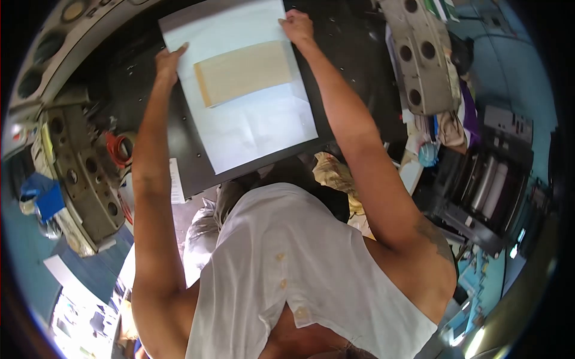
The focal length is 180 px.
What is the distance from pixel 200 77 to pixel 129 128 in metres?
0.28

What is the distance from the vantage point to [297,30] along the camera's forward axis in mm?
315

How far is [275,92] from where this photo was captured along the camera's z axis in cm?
47.1

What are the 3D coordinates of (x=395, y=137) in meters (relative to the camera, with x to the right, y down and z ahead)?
(0.752, -0.244, 1.028)

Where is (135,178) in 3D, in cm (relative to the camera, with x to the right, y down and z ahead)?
(-25.7, 0.7, 24.9)

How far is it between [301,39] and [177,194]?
1.807 ft

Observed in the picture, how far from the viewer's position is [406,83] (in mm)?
415

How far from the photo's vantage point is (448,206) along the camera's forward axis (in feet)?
3.68

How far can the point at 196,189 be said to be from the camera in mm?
535

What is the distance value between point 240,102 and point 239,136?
9.2 cm

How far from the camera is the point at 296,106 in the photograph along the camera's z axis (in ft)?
1.62

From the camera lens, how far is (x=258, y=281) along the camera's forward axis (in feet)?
0.62

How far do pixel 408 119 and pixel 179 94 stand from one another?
815mm

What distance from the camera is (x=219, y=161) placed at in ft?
1.63

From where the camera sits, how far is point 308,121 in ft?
1.68

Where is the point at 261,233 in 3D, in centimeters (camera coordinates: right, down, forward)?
(-3.0, 9.2, 27.3)

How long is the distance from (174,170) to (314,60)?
1.588ft
